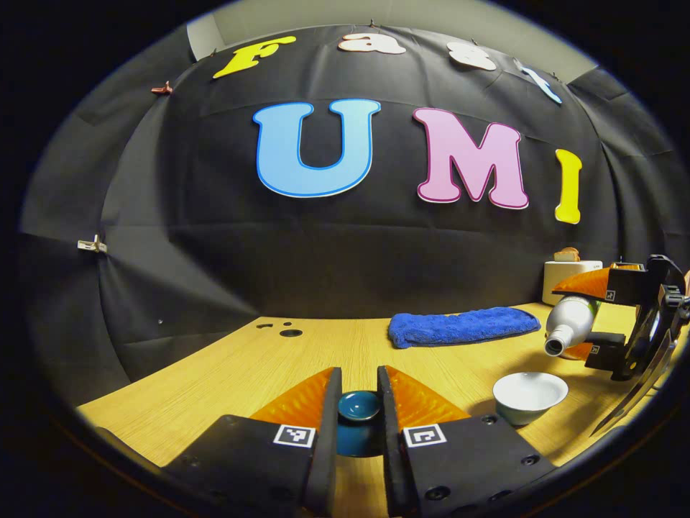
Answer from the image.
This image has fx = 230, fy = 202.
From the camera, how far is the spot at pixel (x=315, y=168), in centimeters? ~50.5 centimeters
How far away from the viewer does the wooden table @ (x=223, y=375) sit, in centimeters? ~25.9 centimeters
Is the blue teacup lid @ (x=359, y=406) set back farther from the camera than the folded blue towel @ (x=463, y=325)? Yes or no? No
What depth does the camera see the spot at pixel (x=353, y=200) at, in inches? ~20.8 inches
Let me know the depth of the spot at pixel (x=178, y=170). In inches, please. ~19.4 inches
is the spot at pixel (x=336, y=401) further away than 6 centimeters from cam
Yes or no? Yes
